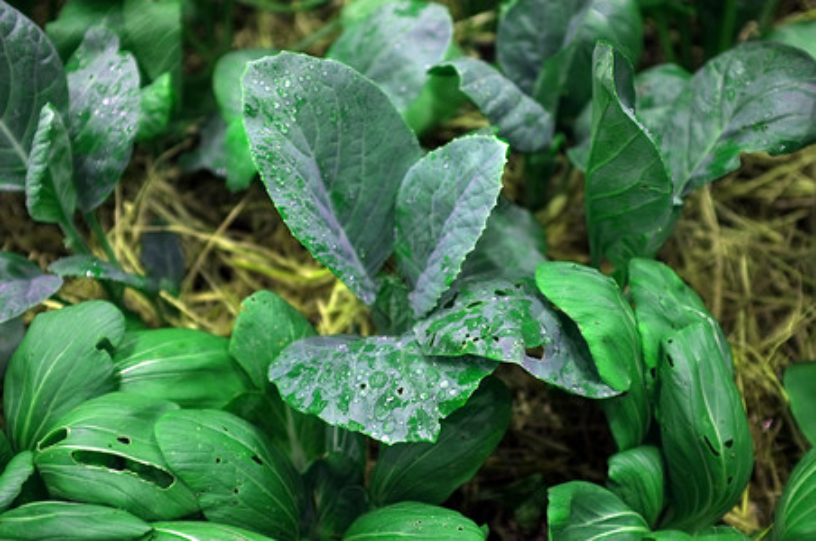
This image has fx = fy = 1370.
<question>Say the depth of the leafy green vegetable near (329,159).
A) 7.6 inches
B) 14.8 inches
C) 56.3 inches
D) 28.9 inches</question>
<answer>D</answer>
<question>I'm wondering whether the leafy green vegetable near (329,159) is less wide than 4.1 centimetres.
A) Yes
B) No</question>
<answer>B</answer>
